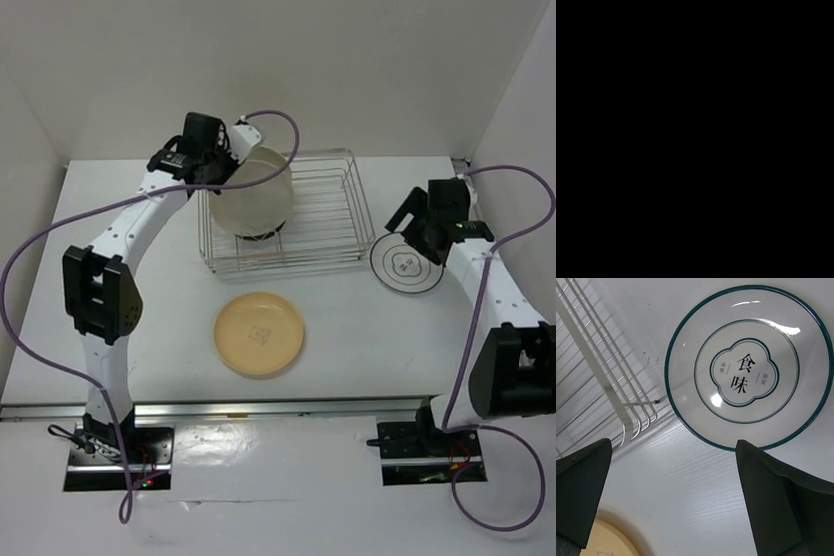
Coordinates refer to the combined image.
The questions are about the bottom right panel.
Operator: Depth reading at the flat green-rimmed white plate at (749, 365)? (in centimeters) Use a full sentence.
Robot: As far as I can tell, the flat green-rimmed white plate at (749, 365) is 26.2 centimeters from the camera.
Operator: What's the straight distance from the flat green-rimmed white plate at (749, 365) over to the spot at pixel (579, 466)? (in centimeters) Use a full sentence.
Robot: As the crow flies, the flat green-rimmed white plate at (749, 365) to the spot at pixel (579, 466) is 21.4 centimeters.
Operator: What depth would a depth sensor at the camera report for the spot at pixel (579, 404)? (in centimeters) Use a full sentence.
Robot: The photo places the spot at pixel (579, 404) at a depth of 35.7 centimeters.
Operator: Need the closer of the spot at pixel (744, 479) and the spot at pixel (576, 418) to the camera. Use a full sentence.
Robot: Of the two, the spot at pixel (744, 479) and the spot at pixel (576, 418), the one nearest the camera is the spot at pixel (744, 479).
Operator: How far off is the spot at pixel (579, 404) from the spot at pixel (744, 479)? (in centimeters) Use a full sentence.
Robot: In the real scene, the spot at pixel (744, 479) and the spot at pixel (579, 404) are separated by 31.7 centimeters, point to point.
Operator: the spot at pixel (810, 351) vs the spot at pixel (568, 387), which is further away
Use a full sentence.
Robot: Of the spot at pixel (810, 351) and the spot at pixel (568, 387), the one with the larger depth is the spot at pixel (568, 387).
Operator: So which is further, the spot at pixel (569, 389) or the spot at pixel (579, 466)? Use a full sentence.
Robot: When the spot at pixel (569, 389) and the spot at pixel (579, 466) are compared by camera distance, the farther is the spot at pixel (569, 389).
